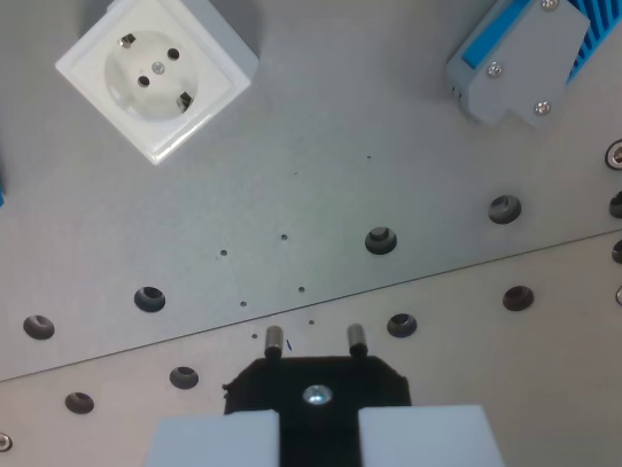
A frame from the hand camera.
[INFO] depth reading for the tabletop at [391, 95]: 14 inches
[INFO] Distance (the tabletop at [391, 95], the spot at pixel [238, 15]): 3 inches
[INFO] measured depth of the spot at pixel [417, 181]: 15 inches
[INFO] lens-to-socket at [157, 61] distance: 12 inches
[INFO] depth reading for the spot at pixel [88, 57]: 12 inches
